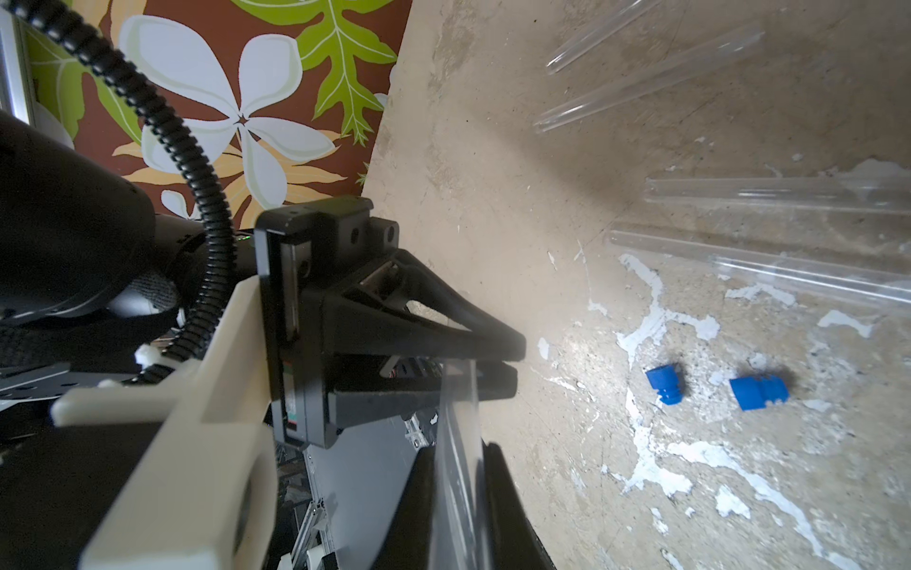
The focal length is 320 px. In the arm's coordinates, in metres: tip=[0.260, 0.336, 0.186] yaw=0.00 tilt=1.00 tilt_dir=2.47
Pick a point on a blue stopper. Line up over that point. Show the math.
Blue stopper: at (662, 376)
Going straight down, the gripper lands at: (455, 466)
Error right in the image ≈ 0.003 m
Error up in the image ≈ 0.006 m
Image right, in the arm's axes = (cos(yaw), sin(yaw)) = (cos(0.00), sin(0.00)) = (1.000, 0.000)
Image up, in the arm's axes = (-sin(yaw), cos(yaw)) = (0.000, 1.000)
Move = error right × image right + error up × image up = 0.003 × (1.000, 0.000) + 0.006 × (0.000, 1.000) = (0.003, 0.006) m
Target = tip + move = (0.260, 0.336) + (0.003, 0.006) = (0.263, 0.342) m
Length of the move = √(0.003² + 0.006²) = 0.007 m
Lined up before moving (within 0.02 m)? 0.007 < 0.02, so yes
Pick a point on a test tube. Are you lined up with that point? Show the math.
Test tube: at (738, 44)
Going straight down, the gripper lands at: (455, 466)
Error right in the image ≈ 0.047 m
Error up in the image ≈ 0.186 m
Image right, in the arm's axes = (cos(yaw), sin(yaw)) = (cos(0.00), sin(0.00)) = (1.000, 0.000)
Image up, in the arm's axes = (-sin(yaw), cos(yaw)) = (0.000, 1.000)
Move = error right × image right + error up × image up = 0.047 × (1.000, 0.000) + 0.186 × (0.000, 1.000) = (0.047, 0.186) m
Target = tip + move = (0.260, 0.336) + (0.047, 0.186) = (0.307, 0.522) m
Length of the move = √(0.047² + 0.186²) = 0.192 m
Lined up (within 0.02 m)? 0.192 ≥ 0.02, so no
